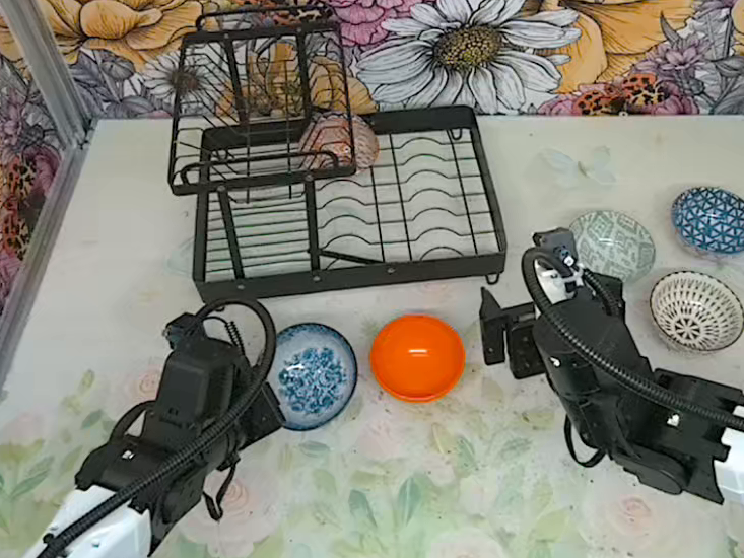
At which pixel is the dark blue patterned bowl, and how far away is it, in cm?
(716, 221), 109.0 cm
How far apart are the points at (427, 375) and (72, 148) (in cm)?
73.0
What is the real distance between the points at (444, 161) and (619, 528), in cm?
54.8
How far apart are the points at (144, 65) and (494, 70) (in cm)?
54.1
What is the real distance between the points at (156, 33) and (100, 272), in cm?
35.9
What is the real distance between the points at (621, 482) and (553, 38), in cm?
62.8
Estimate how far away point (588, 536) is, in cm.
83.6
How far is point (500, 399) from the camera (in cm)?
93.8
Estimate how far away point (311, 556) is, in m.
0.820
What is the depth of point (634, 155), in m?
1.218
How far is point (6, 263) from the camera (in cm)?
107.2
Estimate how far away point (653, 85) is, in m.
1.234
